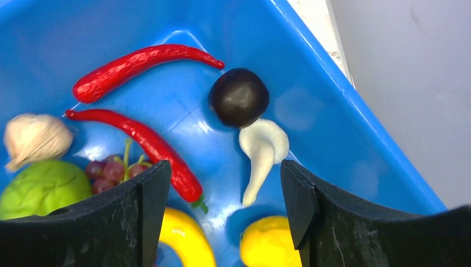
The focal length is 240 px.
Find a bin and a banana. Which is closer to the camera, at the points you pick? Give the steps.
Bin: at (63, 37), depth ≈ 18.2 cm
Banana: at (182, 235), depth ≈ 23.0 cm
Compare the depths: 18.2 < 23.0
Closer to the camera: bin
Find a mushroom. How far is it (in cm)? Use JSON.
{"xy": [264, 142], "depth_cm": 27.7}
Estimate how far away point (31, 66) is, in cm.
18.1
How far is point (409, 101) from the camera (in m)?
0.319
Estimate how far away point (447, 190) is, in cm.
30.4
